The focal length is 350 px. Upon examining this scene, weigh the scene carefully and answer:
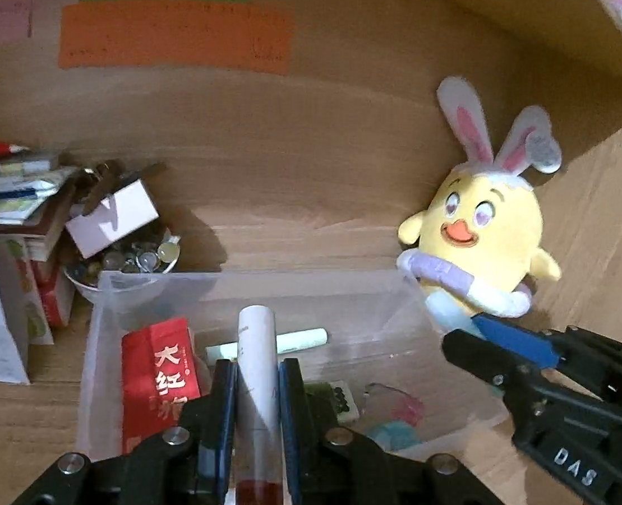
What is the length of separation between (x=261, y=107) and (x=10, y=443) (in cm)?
35.4

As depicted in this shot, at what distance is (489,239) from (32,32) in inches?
18.75

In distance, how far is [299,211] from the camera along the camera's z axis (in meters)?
0.387

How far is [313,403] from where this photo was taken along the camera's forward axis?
89mm

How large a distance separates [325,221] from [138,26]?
292 mm

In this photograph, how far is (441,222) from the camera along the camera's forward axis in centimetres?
37.5

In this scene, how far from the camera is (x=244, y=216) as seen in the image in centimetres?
36.4

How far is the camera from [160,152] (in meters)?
0.292

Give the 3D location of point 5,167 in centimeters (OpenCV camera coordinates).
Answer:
(-24.0, -7.8, 19.1)

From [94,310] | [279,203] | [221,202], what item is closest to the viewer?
[94,310]

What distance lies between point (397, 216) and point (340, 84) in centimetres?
19.1

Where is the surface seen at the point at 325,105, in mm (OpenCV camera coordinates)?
(18, -149, 328)

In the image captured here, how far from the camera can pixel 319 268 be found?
1.449 feet

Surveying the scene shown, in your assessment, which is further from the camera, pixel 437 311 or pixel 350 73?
pixel 350 73

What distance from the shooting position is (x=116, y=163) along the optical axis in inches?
9.81

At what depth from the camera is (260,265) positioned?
0.404m

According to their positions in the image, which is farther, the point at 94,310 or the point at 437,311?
the point at 437,311

